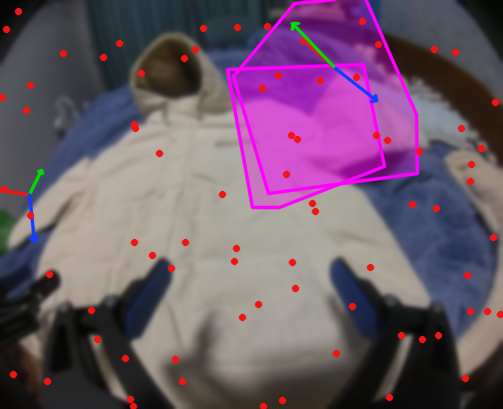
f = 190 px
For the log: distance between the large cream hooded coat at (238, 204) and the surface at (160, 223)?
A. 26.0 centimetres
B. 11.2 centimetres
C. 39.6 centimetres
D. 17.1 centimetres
B
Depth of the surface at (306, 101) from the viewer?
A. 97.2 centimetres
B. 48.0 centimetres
B
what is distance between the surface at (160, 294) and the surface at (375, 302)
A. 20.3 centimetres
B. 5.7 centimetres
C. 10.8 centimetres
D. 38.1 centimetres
C
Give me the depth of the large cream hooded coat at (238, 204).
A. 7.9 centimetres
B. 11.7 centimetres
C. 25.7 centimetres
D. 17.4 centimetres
C
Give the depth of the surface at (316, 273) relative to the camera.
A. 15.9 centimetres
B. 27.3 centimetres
A
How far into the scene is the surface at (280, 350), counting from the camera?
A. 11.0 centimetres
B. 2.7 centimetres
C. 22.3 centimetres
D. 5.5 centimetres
A
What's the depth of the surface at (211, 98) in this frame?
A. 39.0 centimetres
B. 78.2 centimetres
A
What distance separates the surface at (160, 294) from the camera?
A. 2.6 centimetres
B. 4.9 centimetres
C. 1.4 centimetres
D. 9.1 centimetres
D
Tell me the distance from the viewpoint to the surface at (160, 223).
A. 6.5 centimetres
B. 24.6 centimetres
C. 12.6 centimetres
B
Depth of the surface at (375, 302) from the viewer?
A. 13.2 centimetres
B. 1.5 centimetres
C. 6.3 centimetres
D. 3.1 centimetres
C
